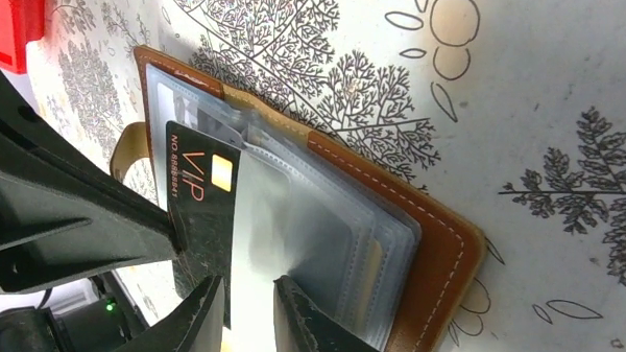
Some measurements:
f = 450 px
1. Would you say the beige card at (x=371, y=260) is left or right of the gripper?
Compared with the jaws, the beige card at (x=371, y=260) is off to the right.
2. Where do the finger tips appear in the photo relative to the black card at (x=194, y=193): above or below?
In the photo, the finger tips are below the black card at (x=194, y=193).
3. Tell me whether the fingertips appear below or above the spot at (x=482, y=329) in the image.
The fingertips appear above the spot at (x=482, y=329) in the image.
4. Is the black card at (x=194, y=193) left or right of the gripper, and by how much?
The lateral move that lines the hand up with the black card at (x=194, y=193) is 0.019 m to the left.
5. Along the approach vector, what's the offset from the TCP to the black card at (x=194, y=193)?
The forward distance from the fingertips along the gripper's pointing direction to the black card at (x=194, y=193) is 0.033 m.
